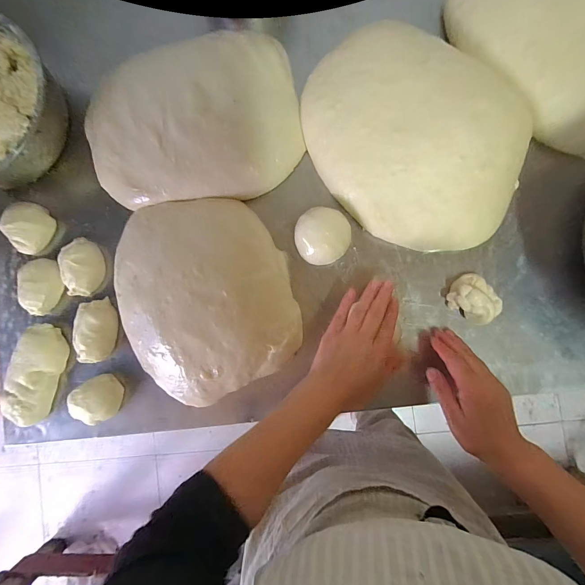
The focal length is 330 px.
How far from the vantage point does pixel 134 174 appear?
18.22 inches

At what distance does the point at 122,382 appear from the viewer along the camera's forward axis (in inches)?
19.38

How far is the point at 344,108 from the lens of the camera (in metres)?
0.428

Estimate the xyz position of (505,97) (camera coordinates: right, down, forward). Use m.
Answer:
(0.275, -0.253, 0.423)

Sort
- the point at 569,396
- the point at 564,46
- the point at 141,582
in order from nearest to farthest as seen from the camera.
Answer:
1. the point at 141,582
2. the point at 564,46
3. the point at 569,396

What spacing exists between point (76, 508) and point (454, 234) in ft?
5.830

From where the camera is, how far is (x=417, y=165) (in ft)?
1.368

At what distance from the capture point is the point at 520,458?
341 millimetres

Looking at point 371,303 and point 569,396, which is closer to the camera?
point 371,303

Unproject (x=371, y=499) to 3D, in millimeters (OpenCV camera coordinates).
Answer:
(92, 240, 381)

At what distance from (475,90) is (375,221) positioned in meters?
0.204

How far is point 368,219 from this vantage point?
44.7 cm

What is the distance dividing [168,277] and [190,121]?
21.5 cm

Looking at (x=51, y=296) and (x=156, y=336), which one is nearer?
(x=156, y=336)

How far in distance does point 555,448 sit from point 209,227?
1469 mm

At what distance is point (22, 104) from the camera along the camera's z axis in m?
0.447

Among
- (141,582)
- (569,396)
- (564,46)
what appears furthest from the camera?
(569,396)

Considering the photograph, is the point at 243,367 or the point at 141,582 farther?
the point at 243,367

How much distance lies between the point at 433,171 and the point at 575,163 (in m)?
0.229

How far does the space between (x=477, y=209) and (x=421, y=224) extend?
7.2cm

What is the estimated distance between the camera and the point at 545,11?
40.7cm

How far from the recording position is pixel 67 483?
138.8cm

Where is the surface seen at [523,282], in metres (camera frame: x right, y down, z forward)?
(0.321, -0.014, 0.456)
